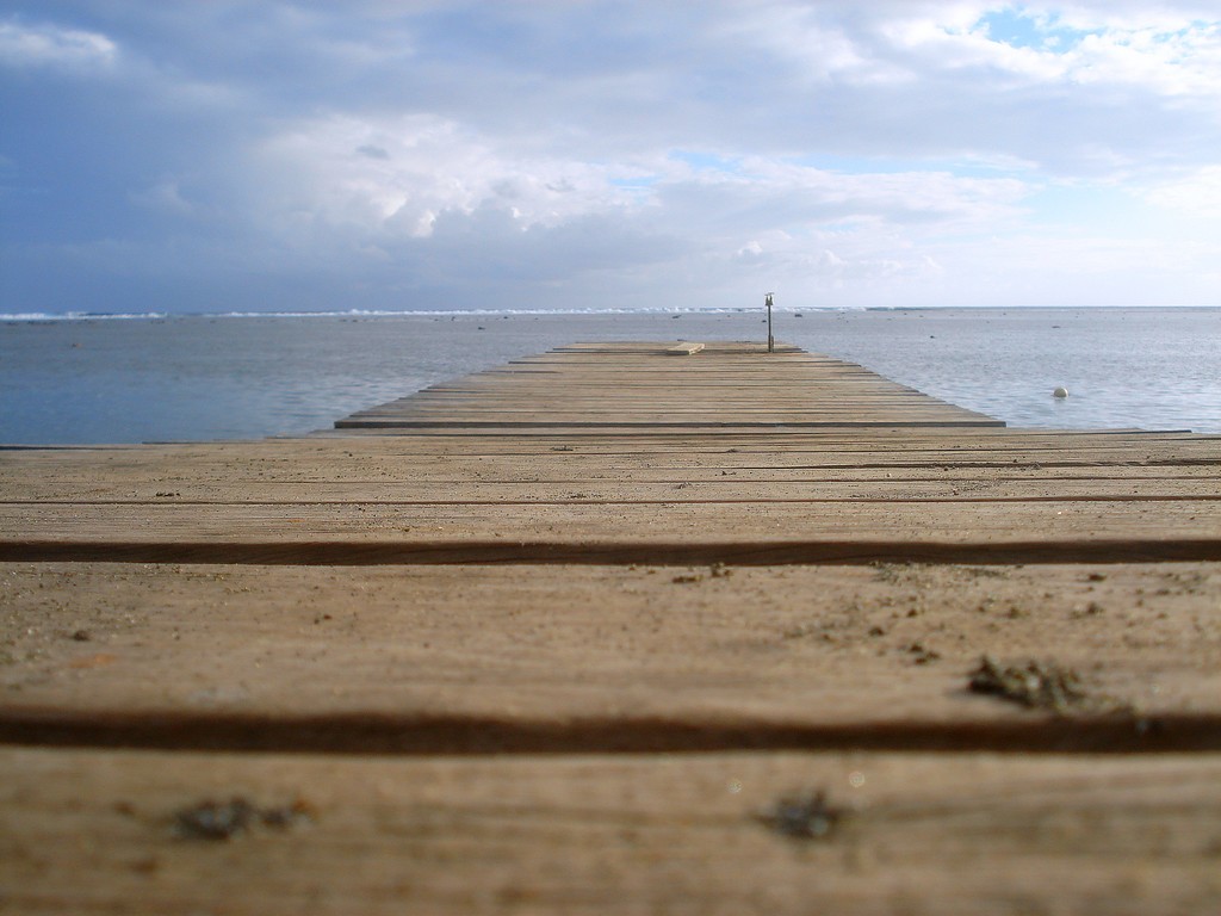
<question>I want to know how far the wooden plank at column 668, row 396 is from the camera. Answer in cm.</question>
<answer>295.8 centimeters</answer>
<question>Has the spot at pixel column 415, row 728 got more than 60 centimeters of space between it and the camera? (Y/N)</question>
<answer>Y</answer>
<question>Can you estimate how far the spot at pixel column 373, row 744 is from the wooden plank at column 668, row 396, in cm?</question>
<answer>191.4 centimeters</answer>
<question>Quick one: depth of the spot at pixel column 373, row 744, in cm?</question>
<answer>111.0 centimeters</answer>
<question>Given 47 centimeters, is the spot at pixel column 656, row 735 nearer the camera than that? (Y/N)</question>
<answer>N</answer>
<question>How far away does the spot at pixel column 162, row 723 sit from the point where this was shot, in cm?</question>
<answer>111.9 centimeters</answer>
